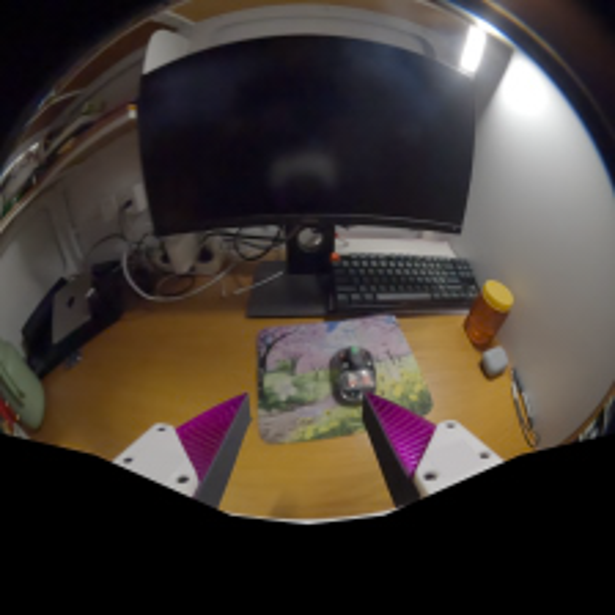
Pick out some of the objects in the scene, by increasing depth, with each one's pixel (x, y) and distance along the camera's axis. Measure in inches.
1. floral mouse pad: [297, 402]; 13.2 in
2. black computer mouse: [352, 372]; 13.4 in
3. orange pill bottle: [492, 306]; 13.6 in
4. black keyboard: [361, 281]; 17.8 in

